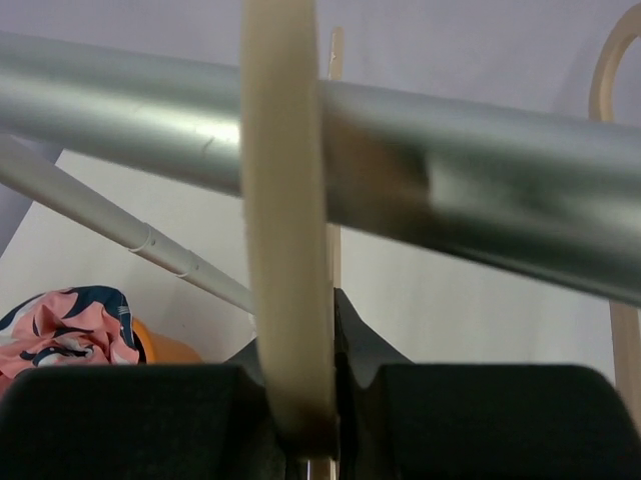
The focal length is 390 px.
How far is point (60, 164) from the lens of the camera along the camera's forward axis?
0.744 m

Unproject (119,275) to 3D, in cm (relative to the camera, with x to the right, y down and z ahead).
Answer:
(-32.9, 5.0, 62.6)

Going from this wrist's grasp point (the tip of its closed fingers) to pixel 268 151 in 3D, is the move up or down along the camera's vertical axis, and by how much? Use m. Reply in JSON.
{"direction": "up", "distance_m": 0.033}

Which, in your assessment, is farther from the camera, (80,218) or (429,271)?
(429,271)

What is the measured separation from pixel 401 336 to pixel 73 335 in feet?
1.243

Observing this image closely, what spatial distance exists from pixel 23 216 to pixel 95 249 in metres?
0.209

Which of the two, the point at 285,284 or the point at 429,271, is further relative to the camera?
the point at 429,271

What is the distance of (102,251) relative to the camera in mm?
650

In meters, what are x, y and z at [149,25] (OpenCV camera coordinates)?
(-0.195, -0.244, 0.432)

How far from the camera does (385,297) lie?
52.8 centimetres

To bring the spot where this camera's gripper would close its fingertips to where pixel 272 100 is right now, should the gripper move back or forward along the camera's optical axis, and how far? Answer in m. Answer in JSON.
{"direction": "back", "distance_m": 0.094}

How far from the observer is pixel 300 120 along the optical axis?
5.6 cm

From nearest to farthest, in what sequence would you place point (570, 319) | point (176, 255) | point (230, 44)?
point (176, 255)
point (230, 44)
point (570, 319)

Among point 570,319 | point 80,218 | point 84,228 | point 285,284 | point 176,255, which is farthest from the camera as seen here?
point 84,228

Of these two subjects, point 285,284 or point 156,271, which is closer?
point 285,284

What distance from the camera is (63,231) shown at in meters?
0.683

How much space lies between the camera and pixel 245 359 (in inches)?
3.19

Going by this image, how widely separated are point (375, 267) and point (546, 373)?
1.686ft

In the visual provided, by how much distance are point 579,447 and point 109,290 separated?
466 millimetres

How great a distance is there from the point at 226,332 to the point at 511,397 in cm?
55.5

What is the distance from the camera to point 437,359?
0.488 meters

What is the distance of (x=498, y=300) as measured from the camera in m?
0.498

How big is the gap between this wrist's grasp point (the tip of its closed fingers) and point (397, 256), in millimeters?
409

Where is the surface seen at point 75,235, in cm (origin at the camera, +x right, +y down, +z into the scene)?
(-43.1, -1.5, 67.4)

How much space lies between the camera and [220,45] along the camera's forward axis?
42.8 centimetres

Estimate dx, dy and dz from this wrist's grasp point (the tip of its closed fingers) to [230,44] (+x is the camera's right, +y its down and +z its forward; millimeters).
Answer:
(-99, -236, 272)

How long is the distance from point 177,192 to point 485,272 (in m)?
0.499
